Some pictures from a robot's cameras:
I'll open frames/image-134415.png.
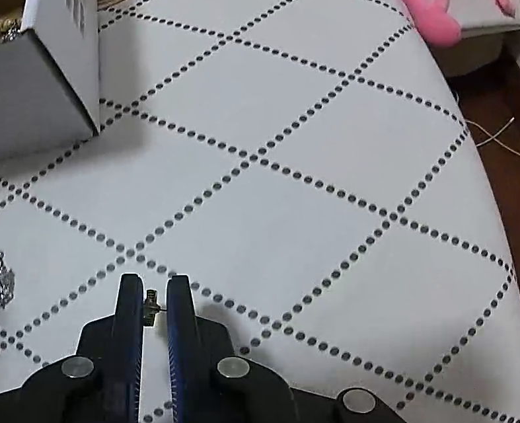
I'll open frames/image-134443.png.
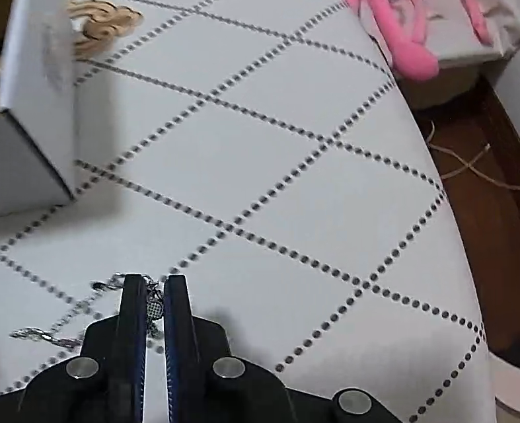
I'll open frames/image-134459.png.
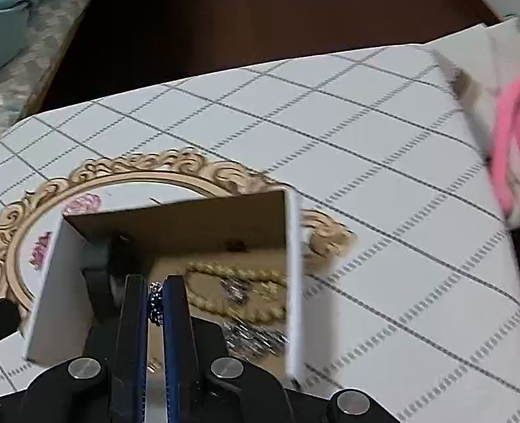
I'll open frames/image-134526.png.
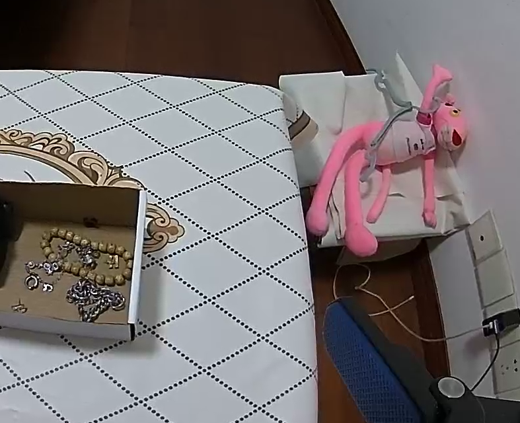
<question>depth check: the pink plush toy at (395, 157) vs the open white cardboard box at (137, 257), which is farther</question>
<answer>Farther: the pink plush toy</answer>
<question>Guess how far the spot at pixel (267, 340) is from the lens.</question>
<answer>That's 37.8 cm.</answer>
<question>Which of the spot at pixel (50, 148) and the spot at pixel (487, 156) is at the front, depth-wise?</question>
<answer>The spot at pixel (50, 148), by the look of it.</answer>
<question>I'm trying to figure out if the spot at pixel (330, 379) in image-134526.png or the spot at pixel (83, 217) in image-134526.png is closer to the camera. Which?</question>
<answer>the spot at pixel (83, 217) in image-134526.png</answer>
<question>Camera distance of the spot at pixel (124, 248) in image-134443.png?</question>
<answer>Its depth is about 16.4 cm.</answer>
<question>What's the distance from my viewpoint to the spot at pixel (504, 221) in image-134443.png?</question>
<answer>It's roughly 67.6 cm from the lens.</answer>
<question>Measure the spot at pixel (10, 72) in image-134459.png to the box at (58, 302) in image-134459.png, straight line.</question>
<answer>50.4 cm or so.</answer>
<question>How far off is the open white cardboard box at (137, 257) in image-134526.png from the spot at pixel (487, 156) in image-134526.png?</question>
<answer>Straight line: 72.3 cm.</answer>
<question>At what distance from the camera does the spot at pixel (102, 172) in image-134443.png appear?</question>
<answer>Approximately 17.6 cm.</answer>
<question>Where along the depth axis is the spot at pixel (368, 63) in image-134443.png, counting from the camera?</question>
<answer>I'd say 21.0 cm.</answer>
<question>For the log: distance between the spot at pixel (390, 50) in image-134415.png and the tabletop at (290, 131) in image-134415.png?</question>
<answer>Around 7.3 cm, point to point.</answer>
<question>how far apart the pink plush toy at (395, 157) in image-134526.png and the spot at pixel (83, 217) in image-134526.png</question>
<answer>roughly 67.2 cm</answer>
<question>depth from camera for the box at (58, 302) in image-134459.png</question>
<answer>Around 27.0 cm.</answer>
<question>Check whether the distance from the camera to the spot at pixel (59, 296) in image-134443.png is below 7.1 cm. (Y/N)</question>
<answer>N</answer>
